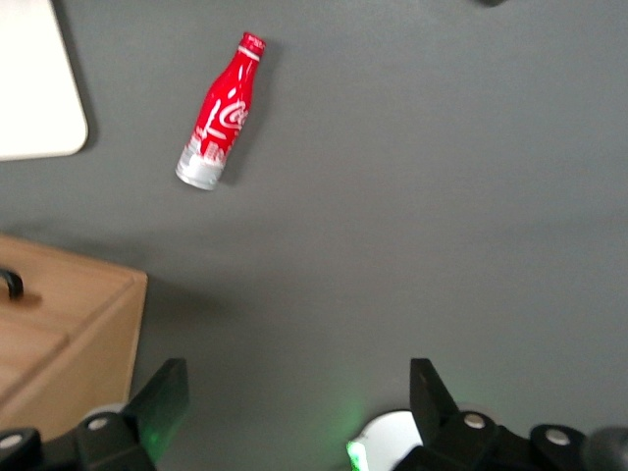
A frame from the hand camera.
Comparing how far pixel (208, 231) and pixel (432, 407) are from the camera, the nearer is pixel (432, 407).
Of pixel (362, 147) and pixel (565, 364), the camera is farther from pixel (565, 364).
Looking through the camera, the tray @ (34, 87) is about 46.0 centimetres away.
